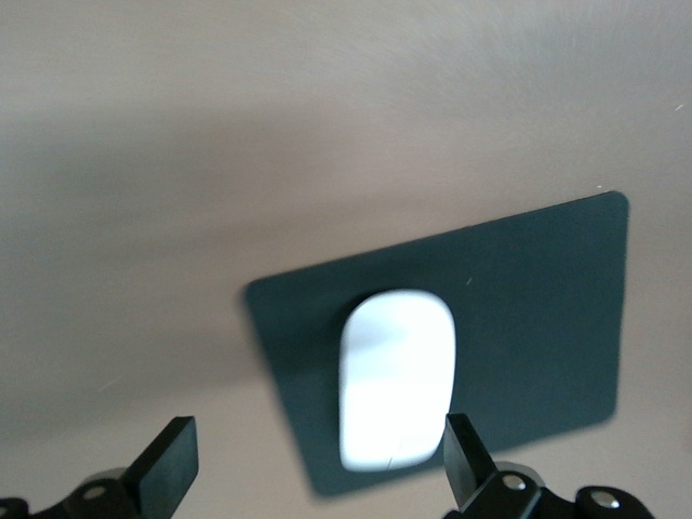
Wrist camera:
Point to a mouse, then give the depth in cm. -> (395,390), 22.4 centimetres
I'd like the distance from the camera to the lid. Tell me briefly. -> I can't tell, because I don't see any lid.
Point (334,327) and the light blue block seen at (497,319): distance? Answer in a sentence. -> I'd need a view that shows the light blue block, and this one doesn't.
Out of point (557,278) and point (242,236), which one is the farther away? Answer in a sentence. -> Of the pair point (557,278) and point (242,236), the one farther out is point (557,278).
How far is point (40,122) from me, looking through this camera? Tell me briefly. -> Judging by eye, point (40,122) is 16.8 centimetres from the camera.
